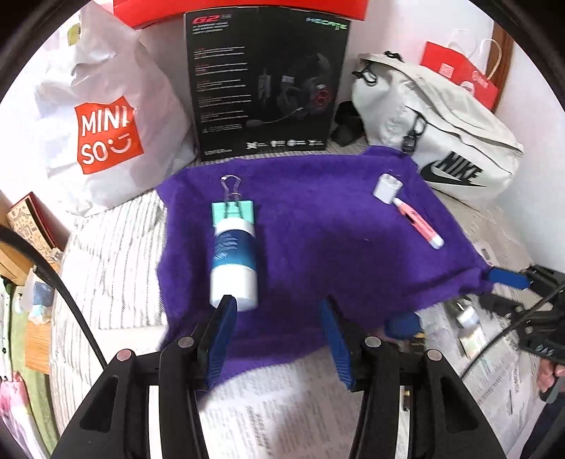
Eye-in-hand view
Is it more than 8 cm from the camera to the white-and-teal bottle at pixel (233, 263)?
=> yes
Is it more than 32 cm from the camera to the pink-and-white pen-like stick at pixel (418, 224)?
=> no
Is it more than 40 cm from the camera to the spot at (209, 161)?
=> no
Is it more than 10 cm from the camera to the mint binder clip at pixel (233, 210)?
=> yes
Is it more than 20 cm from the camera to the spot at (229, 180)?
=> yes
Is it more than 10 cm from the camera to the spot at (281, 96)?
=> yes
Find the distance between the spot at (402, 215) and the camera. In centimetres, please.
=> 25.4 cm
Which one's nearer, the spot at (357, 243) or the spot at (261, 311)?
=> the spot at (261, 311)
